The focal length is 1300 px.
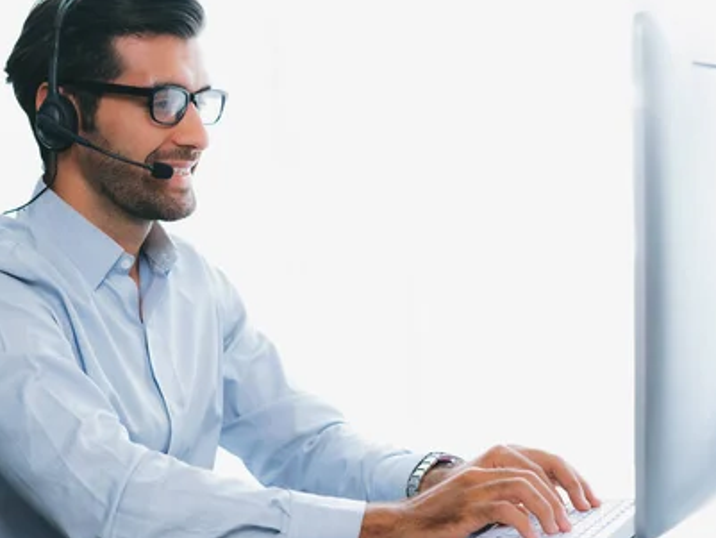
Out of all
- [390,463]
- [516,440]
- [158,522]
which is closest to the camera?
[158,522]

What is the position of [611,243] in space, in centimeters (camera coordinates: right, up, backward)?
(61, 6, -315)

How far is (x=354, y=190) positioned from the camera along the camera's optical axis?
11.9 ft

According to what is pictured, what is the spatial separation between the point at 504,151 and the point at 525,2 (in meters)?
0.37

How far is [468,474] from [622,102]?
75.4 inches

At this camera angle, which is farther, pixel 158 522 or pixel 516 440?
pixel 516 440

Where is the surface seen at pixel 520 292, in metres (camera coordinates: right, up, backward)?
(0.41, -0.06, -3.29)

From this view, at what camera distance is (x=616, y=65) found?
315cm

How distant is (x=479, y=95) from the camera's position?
3350 millimetres

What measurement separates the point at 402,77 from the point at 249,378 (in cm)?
177

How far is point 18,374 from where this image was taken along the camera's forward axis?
1.42m

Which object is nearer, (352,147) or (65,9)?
(65,9)

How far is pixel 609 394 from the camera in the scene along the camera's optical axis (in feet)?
10.4

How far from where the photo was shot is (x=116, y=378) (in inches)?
65.2

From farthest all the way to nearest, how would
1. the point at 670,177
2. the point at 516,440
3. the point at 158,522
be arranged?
1. the point at 516,440
2. the point at 158,522
3. the point at 670,177

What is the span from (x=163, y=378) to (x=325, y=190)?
79.4 inches

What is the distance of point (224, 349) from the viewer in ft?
6.25

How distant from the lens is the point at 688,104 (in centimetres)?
104

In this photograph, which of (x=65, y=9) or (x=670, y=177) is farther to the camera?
(x=65, y=9)

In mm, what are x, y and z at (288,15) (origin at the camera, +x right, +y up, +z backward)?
(-201, 732, -3765)

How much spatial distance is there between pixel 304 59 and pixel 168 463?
249cm

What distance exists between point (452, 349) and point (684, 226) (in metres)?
2.39

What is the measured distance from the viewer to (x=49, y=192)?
5.74ft
